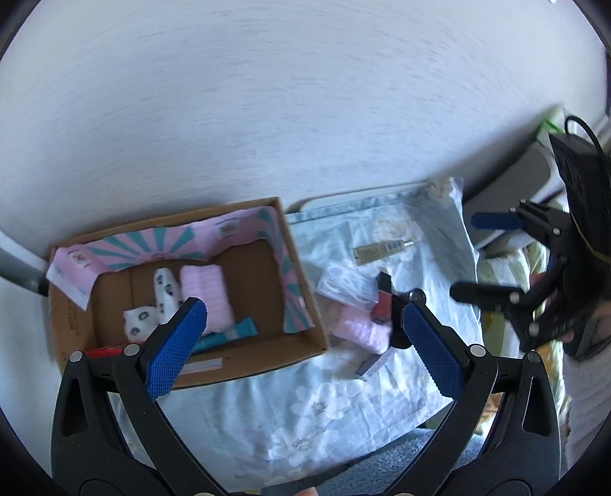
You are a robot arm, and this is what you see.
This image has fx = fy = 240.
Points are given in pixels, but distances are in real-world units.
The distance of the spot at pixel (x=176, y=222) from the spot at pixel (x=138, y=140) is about 4.3 inches.
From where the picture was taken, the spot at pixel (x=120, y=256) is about 9.7 inches away.
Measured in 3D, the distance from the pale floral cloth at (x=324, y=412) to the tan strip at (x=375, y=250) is 10.5 inches.
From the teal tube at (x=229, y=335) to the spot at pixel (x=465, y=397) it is 11.2 inches.
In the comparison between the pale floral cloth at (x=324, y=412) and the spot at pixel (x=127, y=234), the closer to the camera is the spot at pixel (x=127, y=234).
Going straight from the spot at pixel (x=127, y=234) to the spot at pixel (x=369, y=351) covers 14.1 inches.
